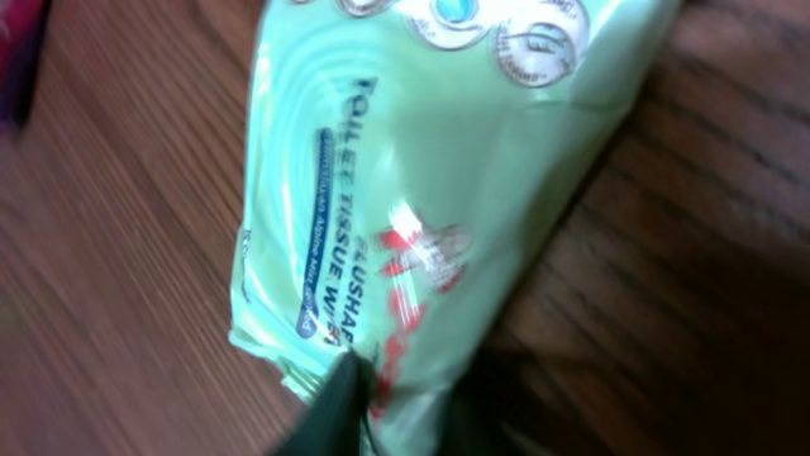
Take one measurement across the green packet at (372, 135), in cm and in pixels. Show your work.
Physical size ≈ 7.6 cm
Edge pixels: (255, 68), (547, 236)
Size in pixels = √((547 - 255)² + (236 - 68)²) = 337 px
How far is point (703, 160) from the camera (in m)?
0.073
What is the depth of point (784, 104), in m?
0.067
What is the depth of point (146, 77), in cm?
14.9
